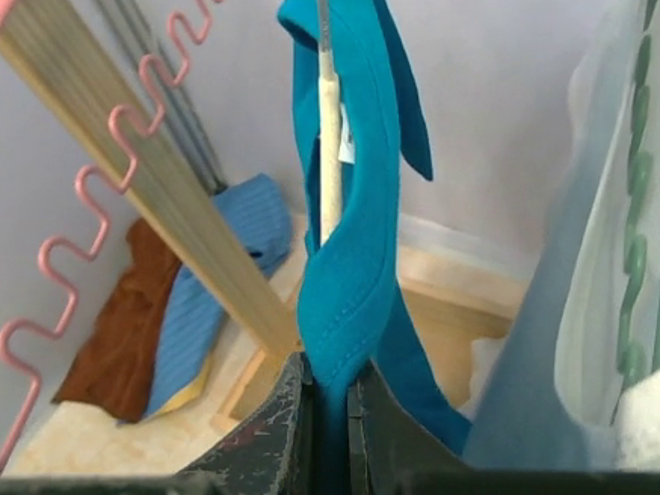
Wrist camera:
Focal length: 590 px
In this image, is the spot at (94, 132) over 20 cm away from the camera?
yep
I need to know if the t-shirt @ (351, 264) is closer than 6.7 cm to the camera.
nope
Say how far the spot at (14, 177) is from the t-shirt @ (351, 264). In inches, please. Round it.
The distance is about 26 in.
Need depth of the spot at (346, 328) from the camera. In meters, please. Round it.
Approximately 0.12 m.
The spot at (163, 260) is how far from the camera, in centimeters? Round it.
Maybe 78 cm.
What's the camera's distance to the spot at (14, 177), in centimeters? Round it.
I'd estimate 67 cm.
